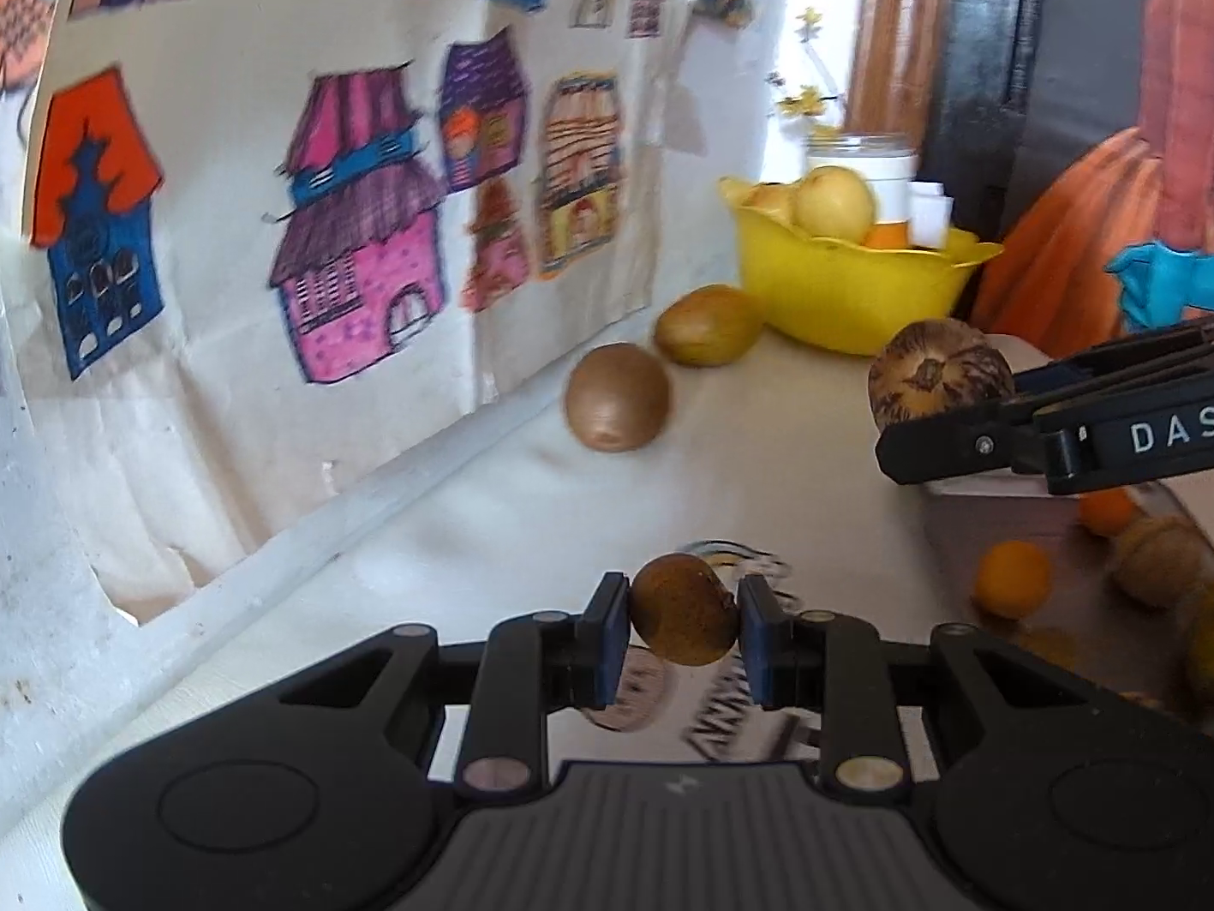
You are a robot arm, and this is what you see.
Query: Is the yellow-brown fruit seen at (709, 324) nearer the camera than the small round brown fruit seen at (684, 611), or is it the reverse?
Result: The small round brown fruit
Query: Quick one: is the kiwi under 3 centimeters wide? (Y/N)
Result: N
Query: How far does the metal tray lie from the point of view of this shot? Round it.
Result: 26 centimeters
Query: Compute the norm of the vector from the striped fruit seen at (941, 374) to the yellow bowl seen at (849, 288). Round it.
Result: 24 centimeters
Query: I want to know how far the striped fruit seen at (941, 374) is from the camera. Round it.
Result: 18 centimeters
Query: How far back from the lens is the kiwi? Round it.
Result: 31 centimeters
